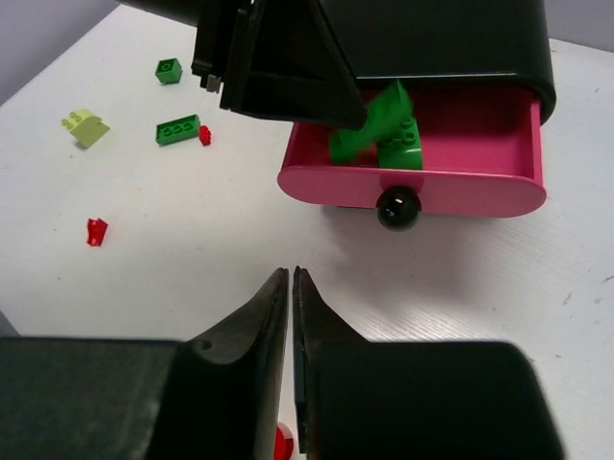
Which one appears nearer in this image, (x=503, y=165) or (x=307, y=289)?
(x=307, y=289)

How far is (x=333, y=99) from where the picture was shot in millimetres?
211

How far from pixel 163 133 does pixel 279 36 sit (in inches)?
16.20

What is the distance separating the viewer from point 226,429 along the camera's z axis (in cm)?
5.1

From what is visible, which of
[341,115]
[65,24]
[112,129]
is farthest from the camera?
[65,24]

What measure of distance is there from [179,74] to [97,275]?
0.35 meters

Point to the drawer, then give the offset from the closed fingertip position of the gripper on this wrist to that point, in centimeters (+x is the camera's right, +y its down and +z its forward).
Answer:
(460,193), offset (10.6, -4.4, 9.5)

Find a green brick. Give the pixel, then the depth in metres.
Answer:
(177,129), 0.538 metres

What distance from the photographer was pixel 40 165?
0.58 meters

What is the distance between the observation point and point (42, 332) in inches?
17.55

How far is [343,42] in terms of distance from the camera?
0.953 feet

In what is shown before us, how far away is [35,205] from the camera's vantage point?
1.792 ft

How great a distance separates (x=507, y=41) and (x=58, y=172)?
0.61 m

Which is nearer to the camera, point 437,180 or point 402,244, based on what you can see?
point 437,180

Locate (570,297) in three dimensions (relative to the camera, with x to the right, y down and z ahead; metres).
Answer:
(0.244, 0.058, 0.345)

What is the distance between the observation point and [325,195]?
0.929 feet

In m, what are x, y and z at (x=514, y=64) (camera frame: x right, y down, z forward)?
(0.138, -0.114, 0.247)

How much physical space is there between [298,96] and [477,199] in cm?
13.5

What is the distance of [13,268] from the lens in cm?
50.0
